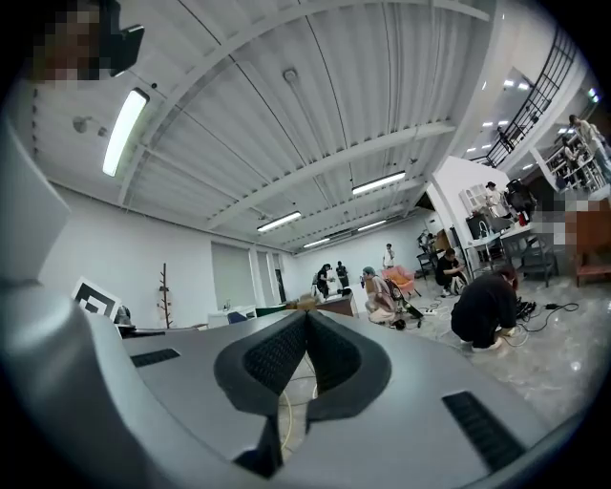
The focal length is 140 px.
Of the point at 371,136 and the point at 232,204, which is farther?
the point at 232,204

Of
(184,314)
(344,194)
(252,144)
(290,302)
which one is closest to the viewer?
(252,144)

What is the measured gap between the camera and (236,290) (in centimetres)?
359.0

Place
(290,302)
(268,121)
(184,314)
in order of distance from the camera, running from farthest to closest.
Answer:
(290,302) → (184,314) → (268,121)

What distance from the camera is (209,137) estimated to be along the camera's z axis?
1324 mm

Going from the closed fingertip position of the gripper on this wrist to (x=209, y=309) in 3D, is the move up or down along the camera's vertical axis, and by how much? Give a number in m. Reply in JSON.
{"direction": "down", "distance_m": 1.442}

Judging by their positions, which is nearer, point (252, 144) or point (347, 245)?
point (252, 144)

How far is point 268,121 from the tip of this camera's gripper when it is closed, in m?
2.00

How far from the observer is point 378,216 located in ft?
15.76

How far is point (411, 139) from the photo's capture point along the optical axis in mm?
1719

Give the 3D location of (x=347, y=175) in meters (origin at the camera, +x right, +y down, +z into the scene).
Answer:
(0.788, -1.320, 2.719)

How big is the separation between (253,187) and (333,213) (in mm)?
2399

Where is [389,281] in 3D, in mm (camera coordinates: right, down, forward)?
(1423, 702, 2269)

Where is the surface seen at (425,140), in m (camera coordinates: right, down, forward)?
(2.220, -1.891, 1.958)

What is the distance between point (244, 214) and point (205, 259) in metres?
1.40

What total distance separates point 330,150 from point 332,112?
64.4cm

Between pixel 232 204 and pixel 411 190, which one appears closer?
pixel 232 204

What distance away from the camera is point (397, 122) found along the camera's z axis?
63.56 inches

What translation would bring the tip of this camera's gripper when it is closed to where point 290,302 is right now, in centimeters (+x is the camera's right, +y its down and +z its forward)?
(-60.2, 213.3, 478.9)

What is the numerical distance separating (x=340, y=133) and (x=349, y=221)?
138.35 inches

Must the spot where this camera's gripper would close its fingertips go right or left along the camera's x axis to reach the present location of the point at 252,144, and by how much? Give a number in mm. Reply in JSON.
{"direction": "left", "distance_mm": 723}

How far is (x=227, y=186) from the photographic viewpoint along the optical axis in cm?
223.6

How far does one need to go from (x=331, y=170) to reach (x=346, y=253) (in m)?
3.30

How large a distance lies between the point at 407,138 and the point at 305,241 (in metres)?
4.21

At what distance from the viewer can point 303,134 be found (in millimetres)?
1670

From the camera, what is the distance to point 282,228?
4513 mm

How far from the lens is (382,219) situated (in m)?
4.86
